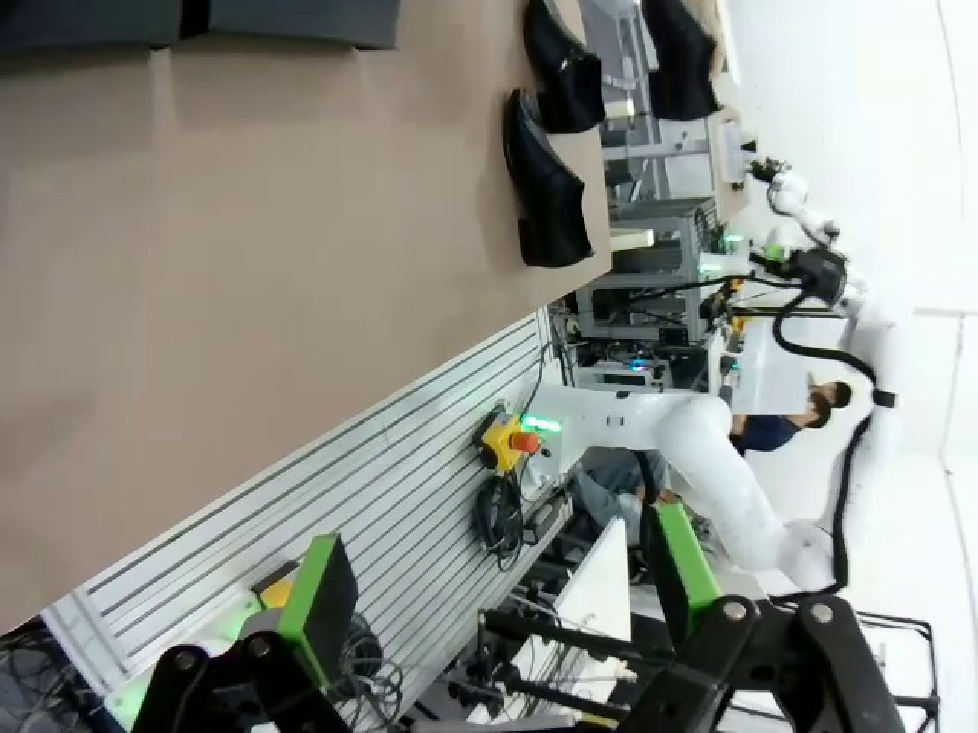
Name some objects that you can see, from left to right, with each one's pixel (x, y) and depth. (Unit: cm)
- black leather shoe: [552, 229], 78.1 cm
- black leather shoe: [569, 72], 78.9 cm

